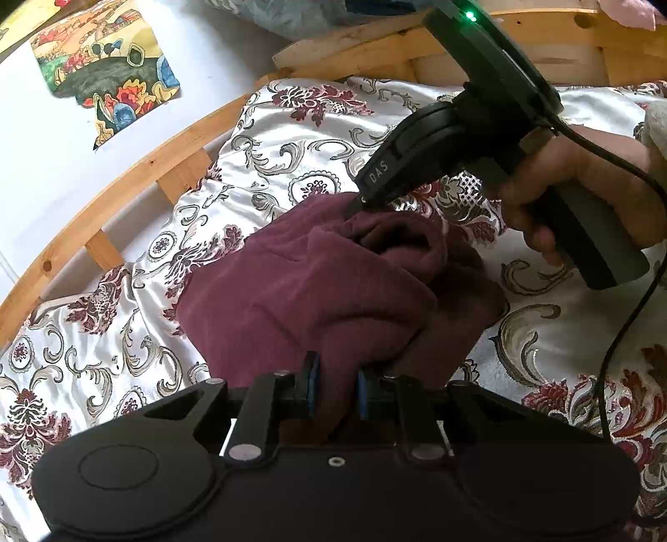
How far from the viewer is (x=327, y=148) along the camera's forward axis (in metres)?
0.419

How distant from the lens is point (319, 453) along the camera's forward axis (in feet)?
0.198

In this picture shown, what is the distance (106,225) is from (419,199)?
548 mm

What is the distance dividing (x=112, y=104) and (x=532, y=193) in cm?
72.4

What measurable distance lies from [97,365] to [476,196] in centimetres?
52.9

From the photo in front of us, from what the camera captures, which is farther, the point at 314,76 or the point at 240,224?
the point at 314,76

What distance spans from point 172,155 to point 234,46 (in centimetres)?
34.5

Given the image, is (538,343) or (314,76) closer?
(538,343)

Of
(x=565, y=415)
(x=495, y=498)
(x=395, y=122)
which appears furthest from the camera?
(x=395, y=122)

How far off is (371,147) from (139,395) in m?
0.426

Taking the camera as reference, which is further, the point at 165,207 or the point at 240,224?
the point at 165,207

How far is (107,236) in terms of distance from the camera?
18.61 inches

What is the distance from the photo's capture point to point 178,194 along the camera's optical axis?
1.778 ft

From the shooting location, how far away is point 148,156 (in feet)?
1.567

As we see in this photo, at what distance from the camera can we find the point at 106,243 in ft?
1.521

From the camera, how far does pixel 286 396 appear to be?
0.096 m

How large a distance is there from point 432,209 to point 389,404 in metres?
0.255

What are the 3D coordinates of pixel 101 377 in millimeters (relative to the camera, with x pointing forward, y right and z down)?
(324, -323, 123)

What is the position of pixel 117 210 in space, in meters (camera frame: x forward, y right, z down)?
(0.463, -0.410, -0.143)

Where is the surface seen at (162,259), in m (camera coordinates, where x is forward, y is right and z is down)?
(0.439, -0.277, -0.045)

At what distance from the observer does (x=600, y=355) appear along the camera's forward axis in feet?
0.452

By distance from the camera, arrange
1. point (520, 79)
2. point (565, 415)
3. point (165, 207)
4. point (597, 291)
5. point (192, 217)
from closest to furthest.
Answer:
point (520, 79) → point (565, 415) → point (597, 291) → point (192, 217) → point (165, 207)

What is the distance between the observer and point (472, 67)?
0.109 metres
